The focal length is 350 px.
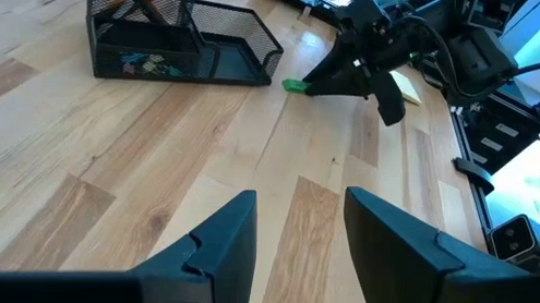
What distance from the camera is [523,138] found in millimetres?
740

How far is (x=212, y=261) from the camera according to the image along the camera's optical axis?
64 mm

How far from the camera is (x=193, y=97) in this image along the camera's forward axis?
386 mm

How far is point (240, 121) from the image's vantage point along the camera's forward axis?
15.28 inches

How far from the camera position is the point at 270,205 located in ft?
1.057

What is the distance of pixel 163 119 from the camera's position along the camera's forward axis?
1.136 ft

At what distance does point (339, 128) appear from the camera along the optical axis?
0.454 m

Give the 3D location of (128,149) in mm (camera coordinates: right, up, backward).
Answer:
(-122, 1, -304)

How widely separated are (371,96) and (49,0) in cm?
45.0

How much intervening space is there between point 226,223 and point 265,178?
264 mm

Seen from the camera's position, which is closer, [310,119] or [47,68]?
[47,68]

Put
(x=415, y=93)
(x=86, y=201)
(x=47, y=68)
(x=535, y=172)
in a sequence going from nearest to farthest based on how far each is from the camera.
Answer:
(x=86, y=201), (x=47, y=68), (x=415, y=93), (x=535, y=172)

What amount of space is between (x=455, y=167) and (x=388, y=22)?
0.768ft

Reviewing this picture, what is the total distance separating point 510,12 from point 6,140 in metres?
0.518

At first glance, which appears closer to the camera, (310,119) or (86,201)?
(86,201)

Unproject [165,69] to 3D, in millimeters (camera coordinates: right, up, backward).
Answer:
(-112, 88, -375)

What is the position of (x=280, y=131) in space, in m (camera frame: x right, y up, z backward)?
(0.012, 0.023, -0.403)

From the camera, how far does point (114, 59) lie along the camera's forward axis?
0.343m

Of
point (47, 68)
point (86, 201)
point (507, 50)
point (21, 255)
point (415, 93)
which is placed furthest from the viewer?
point (415, 93)

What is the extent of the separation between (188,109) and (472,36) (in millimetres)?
319

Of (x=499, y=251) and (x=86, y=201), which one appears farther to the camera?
(x=499, y=251)

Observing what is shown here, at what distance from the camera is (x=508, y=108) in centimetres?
71.7

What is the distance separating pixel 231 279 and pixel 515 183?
275.1cm
